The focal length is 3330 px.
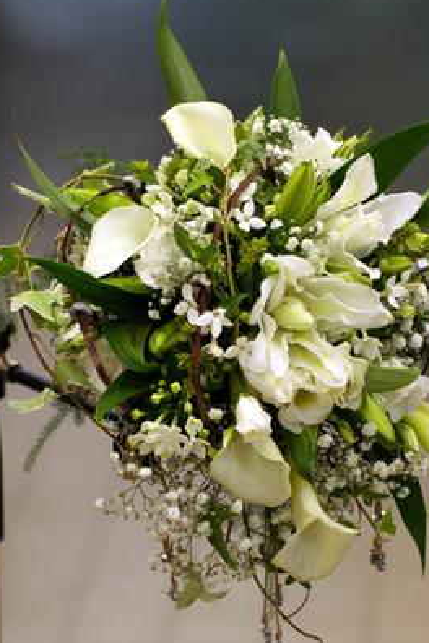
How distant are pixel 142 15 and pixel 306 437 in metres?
17.3

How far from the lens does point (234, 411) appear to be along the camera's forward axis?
11.7 feet

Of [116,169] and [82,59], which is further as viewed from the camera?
[82,59]

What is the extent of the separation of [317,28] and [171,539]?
654 inches

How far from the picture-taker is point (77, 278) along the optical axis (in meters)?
3.60

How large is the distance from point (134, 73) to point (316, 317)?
14907 millimetres

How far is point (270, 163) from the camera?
373cm

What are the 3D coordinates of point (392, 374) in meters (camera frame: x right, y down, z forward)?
(0.19, 0.06, 3.56)

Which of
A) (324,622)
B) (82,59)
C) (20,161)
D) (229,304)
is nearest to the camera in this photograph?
(229,304)

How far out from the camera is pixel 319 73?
710 inches

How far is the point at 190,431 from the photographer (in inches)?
138

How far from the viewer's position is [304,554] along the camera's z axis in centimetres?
359

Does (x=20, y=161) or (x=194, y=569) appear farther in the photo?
(x=20, y=161)

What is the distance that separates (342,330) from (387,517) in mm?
289

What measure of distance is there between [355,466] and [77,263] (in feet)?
1.46

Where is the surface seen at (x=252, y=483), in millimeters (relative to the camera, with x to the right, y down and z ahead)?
(40, 170, 3505)

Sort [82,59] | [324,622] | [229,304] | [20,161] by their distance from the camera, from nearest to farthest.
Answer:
1. [229,304]
2. [324,622]
3. [20,161]
4. [82,59]

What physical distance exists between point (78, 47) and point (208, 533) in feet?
52.2

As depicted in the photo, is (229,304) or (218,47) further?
(218,47)

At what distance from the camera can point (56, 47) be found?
19.4 m

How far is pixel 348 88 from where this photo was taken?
57.1 feet

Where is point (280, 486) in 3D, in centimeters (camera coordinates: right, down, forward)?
(7, 17, 351)

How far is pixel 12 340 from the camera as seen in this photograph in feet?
14.6
